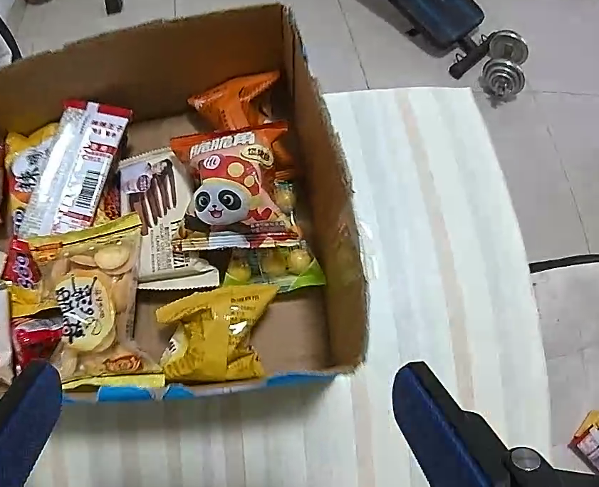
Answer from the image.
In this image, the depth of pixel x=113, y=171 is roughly 32 cm.
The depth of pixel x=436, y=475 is 9 cm.
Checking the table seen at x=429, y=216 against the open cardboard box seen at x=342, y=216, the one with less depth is the open cardboard box.
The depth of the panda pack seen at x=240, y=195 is 26 cm.
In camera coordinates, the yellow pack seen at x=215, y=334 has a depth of 25 cm.
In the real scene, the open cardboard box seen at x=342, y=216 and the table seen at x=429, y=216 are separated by 13 cm, point to point.
